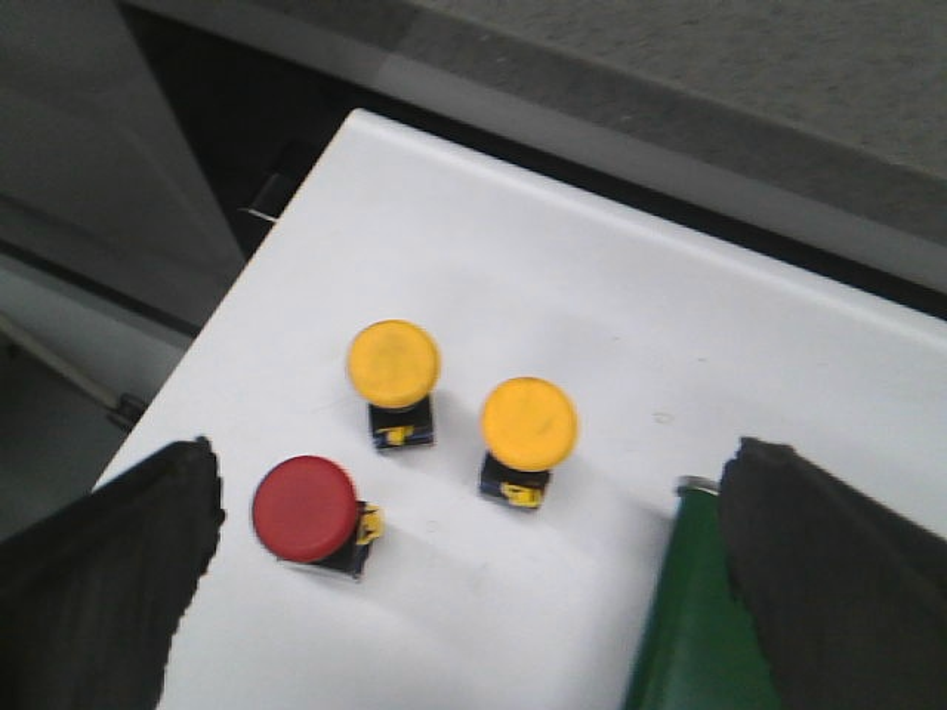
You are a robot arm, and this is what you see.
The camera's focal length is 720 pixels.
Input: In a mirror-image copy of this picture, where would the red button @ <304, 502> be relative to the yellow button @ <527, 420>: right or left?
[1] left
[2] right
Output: 2
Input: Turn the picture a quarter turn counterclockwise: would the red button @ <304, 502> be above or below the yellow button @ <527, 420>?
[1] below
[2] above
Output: 1
